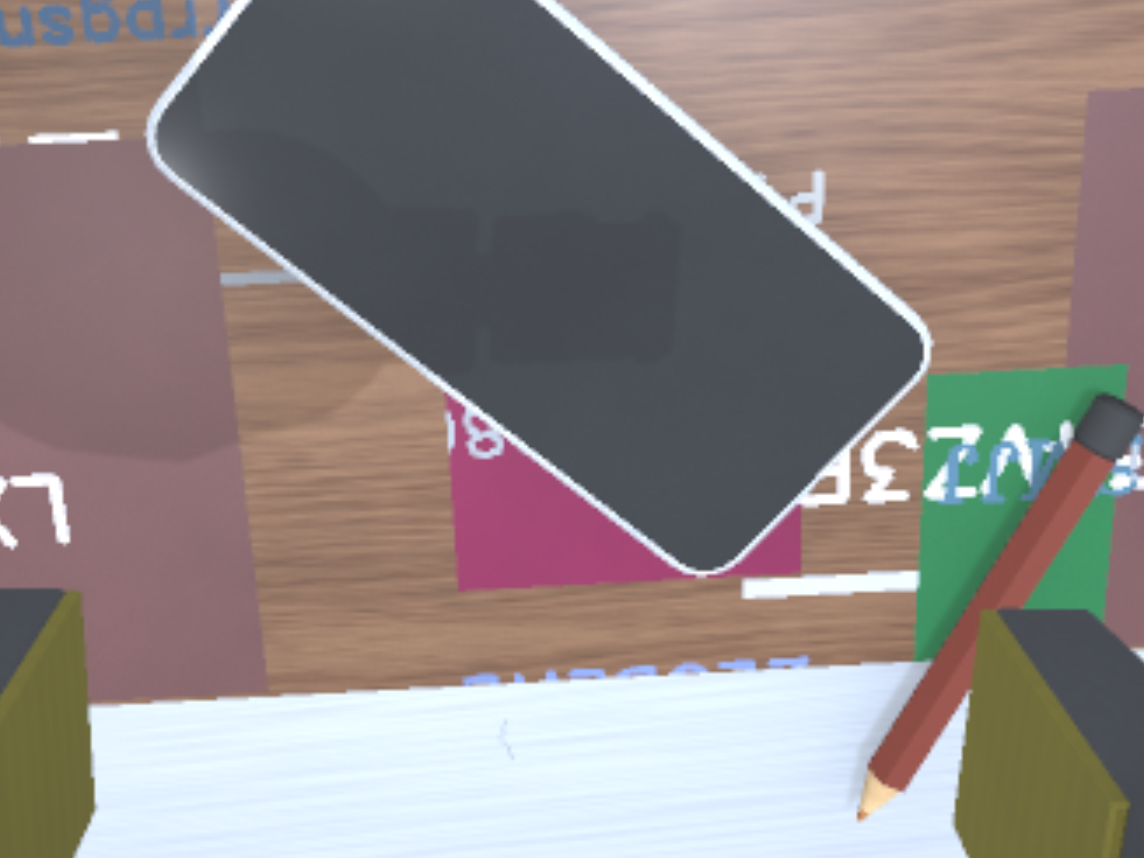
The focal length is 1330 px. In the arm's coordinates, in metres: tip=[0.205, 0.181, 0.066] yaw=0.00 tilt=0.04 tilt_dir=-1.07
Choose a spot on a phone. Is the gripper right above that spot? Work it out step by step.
Phone: pixel (533, 222)
Spot straight below the gripper: (502, 232)
Error right in the picture: about 0.006 m
Error up in the picture: about 0.002 m
Picture right, in the arm's axes = (cos(yaw), sin(yaw)) = (cos(0.00), sin(0.00)) = (1.000, 0.000)
Picture up, in the arm's axes = (-sin(yaw), cos(yaw)) = (0.000, 1.000)
Move = error right * picture right + error up * picture up = 0.006 * (1.000, 0.000) + 0.002 * (0.000, 1.000) = (0.006, 0.002) m
New position = tip + move = (0.205, 0.181) + (0.006, 0.002) = (0.211, 0.183) m
Length of the move = sqrt(0.006^2 + 0.002^2) = 0.006 m
Lined up (within 0.02 m)? 0.006 < 0.02, so yes
